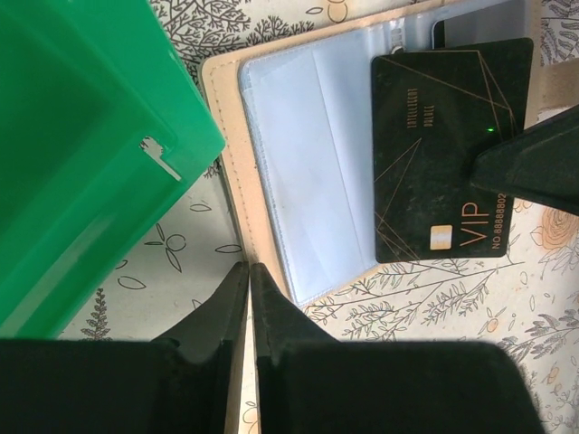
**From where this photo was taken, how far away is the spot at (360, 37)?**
~144 mm.

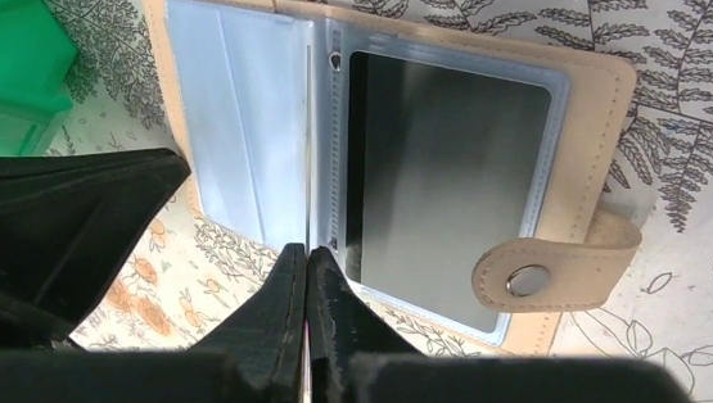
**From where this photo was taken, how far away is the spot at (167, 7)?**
~191 mm.

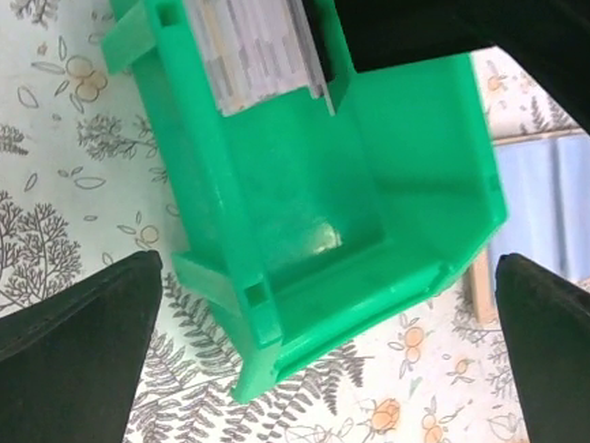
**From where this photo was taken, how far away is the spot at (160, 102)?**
~230 mm.

